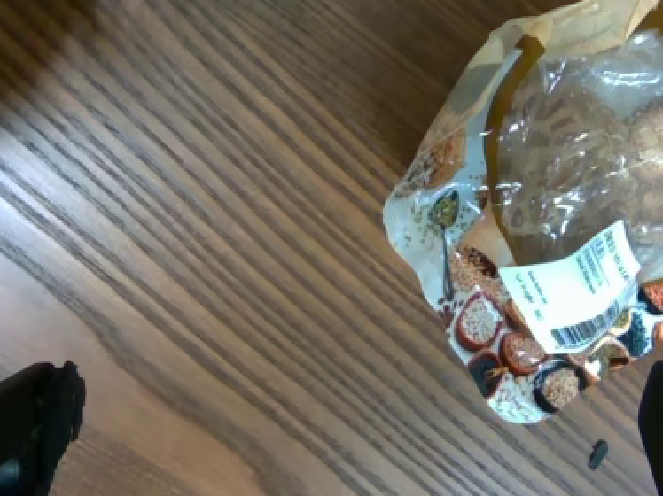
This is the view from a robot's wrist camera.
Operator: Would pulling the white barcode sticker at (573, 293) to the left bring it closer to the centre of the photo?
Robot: yes
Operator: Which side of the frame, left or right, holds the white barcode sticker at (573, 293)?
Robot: right
